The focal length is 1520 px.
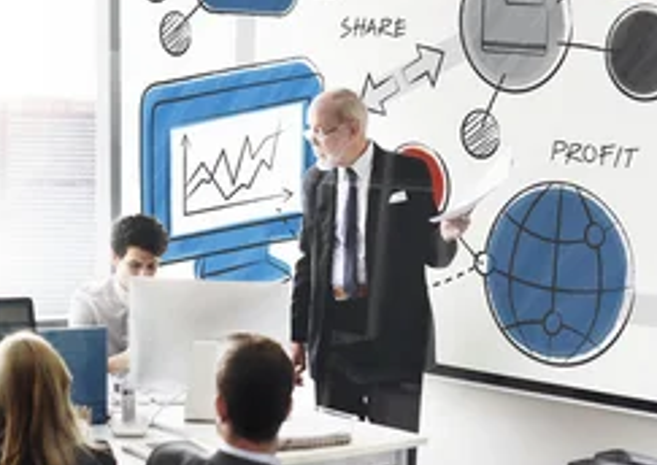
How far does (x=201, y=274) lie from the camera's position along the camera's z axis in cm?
645

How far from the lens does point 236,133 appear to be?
6.36 m

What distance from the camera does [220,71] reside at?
252 inches

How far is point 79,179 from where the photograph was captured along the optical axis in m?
7.34

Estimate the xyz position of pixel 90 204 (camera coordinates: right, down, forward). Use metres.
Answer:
(-1.16, -0.14, 7.36)

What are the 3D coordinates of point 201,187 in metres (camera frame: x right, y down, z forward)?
(-0.55, -0.19, 6.55)

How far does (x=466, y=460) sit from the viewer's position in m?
4.75

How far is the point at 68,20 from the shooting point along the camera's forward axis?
23.7ft

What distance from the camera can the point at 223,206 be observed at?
643 centimetres

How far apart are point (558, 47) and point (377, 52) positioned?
970 millimetres

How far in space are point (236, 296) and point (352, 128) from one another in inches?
44.2

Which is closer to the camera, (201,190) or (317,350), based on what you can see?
(317,350)

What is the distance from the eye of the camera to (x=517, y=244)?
488 cm

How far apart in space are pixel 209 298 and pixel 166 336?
0.57 ft

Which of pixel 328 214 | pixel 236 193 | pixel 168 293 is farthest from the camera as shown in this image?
pixel 236 193

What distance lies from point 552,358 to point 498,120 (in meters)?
0.77

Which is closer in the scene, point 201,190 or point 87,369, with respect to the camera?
point 87,369

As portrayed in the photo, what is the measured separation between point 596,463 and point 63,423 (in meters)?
1.17

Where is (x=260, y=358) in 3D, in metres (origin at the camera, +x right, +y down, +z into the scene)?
(-0.13, 0.25, 2.97)

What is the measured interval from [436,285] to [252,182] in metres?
1.35

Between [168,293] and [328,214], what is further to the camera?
[328,214]

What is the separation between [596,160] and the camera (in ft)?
15.0

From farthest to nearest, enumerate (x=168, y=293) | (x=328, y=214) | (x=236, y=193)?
(x=236, y=193) > (x=328, y=214) > (x=168, y=293)
